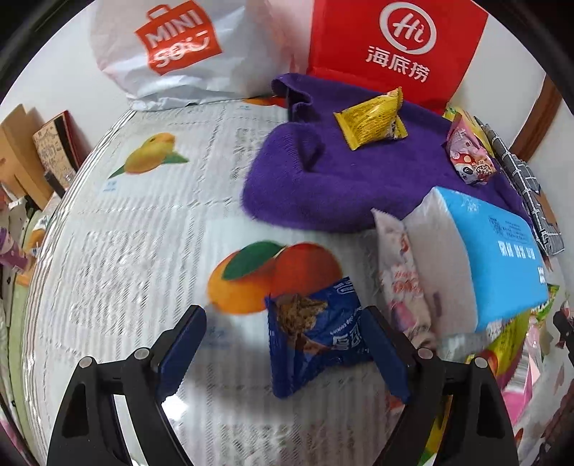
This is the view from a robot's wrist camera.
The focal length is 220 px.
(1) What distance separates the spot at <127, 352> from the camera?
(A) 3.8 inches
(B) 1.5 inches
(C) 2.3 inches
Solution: (A) 3.8 inches
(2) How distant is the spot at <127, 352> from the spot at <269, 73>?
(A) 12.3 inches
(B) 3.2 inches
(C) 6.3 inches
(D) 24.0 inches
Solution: (A) 12.3 inches
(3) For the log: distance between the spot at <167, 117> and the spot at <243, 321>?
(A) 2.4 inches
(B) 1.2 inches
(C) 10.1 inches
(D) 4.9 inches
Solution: (C) 10.1 inches
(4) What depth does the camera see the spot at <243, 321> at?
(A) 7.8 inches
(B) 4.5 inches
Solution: (B) 4.5 inches
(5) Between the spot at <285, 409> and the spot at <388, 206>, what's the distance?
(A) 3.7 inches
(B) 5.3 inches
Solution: (B) 5.3 inches
